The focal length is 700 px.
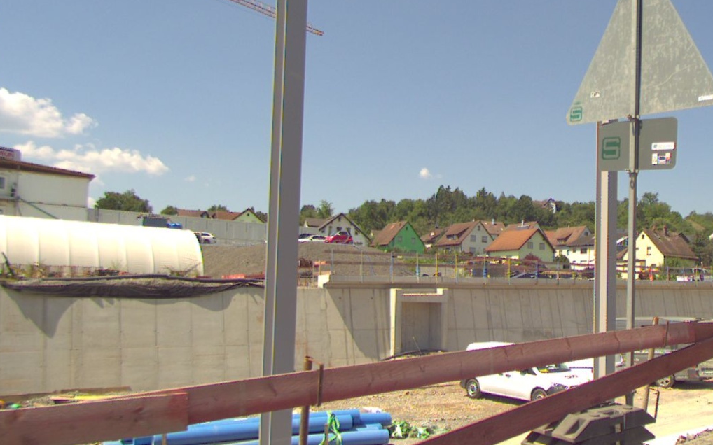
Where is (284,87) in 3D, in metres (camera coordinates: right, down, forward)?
(-0.64, -1.21, 6.72)

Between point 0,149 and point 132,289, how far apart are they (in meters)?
54.1

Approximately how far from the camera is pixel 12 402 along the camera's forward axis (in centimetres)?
2417

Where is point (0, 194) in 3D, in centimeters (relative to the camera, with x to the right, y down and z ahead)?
(-3286, -246, 7066)

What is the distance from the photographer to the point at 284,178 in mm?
6639

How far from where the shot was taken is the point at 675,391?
75.3ft

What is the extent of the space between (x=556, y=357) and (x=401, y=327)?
12634mm

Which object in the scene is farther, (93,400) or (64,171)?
(64,171)

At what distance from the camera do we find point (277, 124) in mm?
6819

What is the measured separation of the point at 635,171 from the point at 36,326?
24555 millimetres

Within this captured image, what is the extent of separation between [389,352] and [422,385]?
2203 millimetres

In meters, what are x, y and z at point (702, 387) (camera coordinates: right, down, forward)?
(12.58, 5.78, 23.67)

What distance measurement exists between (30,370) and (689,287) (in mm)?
42344

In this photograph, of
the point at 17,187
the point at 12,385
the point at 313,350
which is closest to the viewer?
the point at 12,385

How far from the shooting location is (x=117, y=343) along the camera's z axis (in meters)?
26.4

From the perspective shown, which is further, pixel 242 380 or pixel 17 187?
pixel 17 187

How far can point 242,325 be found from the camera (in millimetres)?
29144

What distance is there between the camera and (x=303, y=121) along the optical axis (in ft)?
22.4

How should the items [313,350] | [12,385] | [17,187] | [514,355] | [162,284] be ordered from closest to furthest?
[514,355] → [12,385] → [162,284] → [313,350] → [17,187]

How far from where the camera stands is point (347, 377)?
3084cm

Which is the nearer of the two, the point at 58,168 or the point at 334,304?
the point at 334,304

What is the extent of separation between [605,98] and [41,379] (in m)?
24.3

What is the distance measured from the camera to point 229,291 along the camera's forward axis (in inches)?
1150
